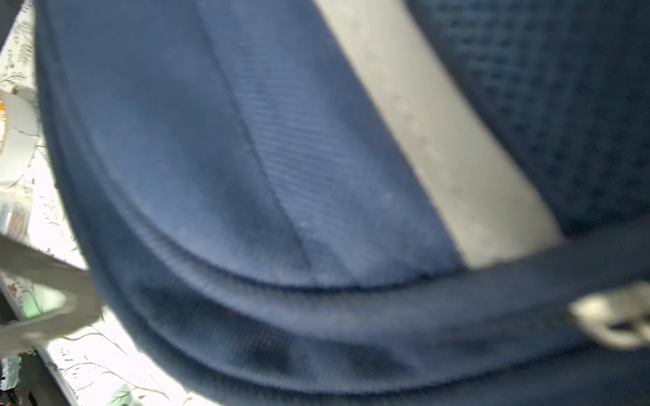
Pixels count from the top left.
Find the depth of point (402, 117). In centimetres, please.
~5.1 centimetres
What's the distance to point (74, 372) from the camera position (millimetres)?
~222 millimetres
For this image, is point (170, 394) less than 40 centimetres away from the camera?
Yes
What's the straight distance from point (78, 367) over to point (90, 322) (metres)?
~0.189 metres
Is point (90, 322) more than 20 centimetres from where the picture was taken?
No
